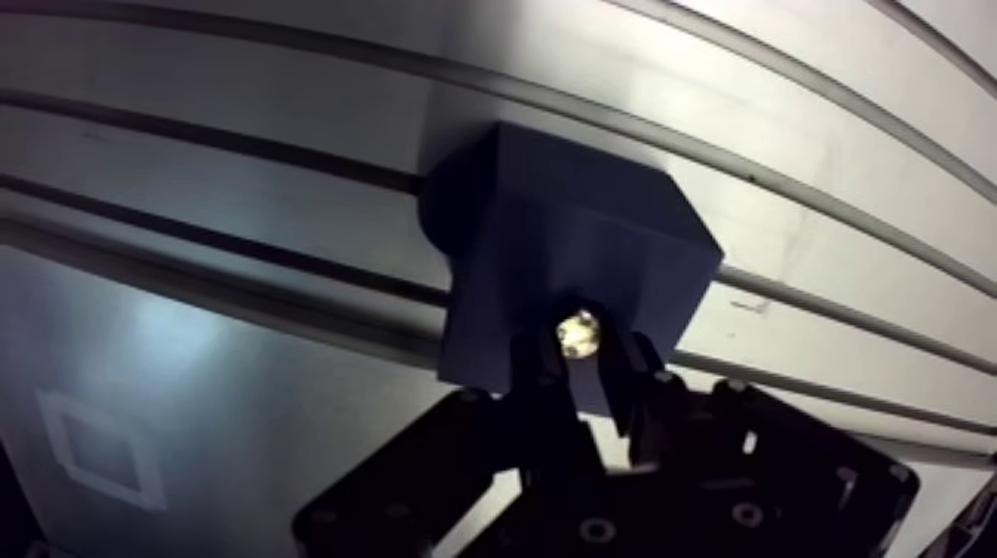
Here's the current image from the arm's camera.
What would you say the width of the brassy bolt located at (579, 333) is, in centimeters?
Maybe 1.4 cm.
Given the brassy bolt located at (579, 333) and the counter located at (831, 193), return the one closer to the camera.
That's the brassy bolt.
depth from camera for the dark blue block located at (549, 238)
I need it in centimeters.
Approximately 16.5 cm.
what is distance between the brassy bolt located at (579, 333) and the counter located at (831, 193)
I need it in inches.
Roughly 6.0 in.
